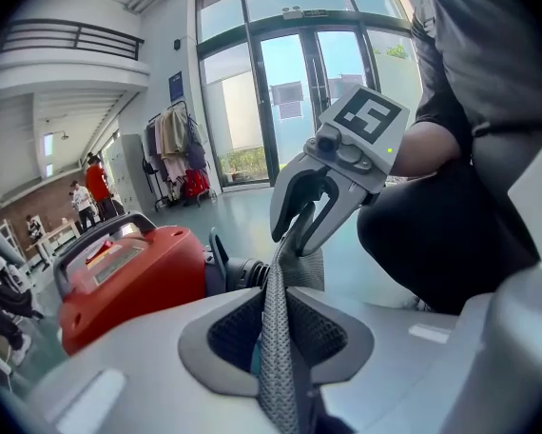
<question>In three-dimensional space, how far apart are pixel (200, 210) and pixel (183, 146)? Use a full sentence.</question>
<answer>As the crow flies, pixel (200, 210) to pixel (183, 146) is 0.72 meters.</answer>
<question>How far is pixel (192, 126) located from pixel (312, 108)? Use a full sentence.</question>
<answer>Taking depth into account, pixel (192, 126) and pixel (312, 108) are 1.34 meters apart.</answer>
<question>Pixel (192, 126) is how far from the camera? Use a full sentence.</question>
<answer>Pixel (192, 126) is at a depth of 1.32 meters.</answer>
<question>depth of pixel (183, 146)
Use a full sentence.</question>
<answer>Pixel (183, 146) lies at roughly 1.30 meters from the camera.</answer>
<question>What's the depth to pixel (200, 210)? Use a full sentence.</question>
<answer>The range from the camera to pixel (200, 210) is 1.43 meters.</answer>
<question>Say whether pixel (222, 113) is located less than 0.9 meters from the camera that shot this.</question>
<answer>No</answer>
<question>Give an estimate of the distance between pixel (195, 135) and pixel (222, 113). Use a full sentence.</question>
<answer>Measured in 3D, the distance from pixel (195, 135) to pixel (222, 113) is 0.54 meters.</answer>
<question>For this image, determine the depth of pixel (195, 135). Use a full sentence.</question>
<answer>The z-distance from the camera to pixel (195, 135) is 1.35 meters.</answer>
